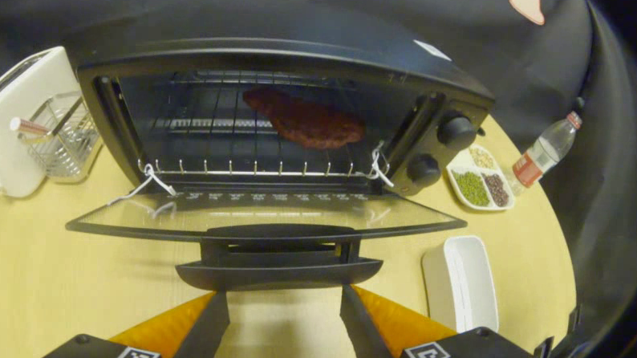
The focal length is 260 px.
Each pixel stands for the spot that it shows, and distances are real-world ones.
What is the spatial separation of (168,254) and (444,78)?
30.6 centimetres

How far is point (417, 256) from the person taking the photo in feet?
0.91

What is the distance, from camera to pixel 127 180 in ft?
0.84

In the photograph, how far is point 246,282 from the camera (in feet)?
0.38

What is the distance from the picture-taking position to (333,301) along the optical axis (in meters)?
0.22

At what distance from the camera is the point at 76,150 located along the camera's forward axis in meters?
0.22

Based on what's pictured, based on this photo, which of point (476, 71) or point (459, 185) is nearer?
point (459, 185)

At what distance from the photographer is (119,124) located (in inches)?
6.32

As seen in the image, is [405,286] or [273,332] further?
[405,286]

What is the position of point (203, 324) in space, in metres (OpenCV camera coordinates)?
(-0.051, 0.079, 0.094)

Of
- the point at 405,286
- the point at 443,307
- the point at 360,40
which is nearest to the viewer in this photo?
the point at 360,40

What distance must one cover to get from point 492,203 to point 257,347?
40.3 centimetres

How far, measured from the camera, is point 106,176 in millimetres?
250

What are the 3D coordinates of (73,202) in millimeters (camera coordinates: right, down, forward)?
(-307, 35, 213)

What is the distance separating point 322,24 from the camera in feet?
0.63

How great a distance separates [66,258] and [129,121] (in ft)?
0.66

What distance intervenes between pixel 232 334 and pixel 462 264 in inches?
11.16

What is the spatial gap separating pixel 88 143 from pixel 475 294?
1.848ft

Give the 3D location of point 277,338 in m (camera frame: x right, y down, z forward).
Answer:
(-0.031, 0.163, 0.188)

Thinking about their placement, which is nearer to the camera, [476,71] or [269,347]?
[269,347]

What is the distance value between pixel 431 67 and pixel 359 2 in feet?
1.09

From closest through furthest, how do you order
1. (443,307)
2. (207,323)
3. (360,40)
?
1. (207,323)
2. (360,40)
3. (443,307)

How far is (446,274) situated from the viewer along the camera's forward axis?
224 millimetres
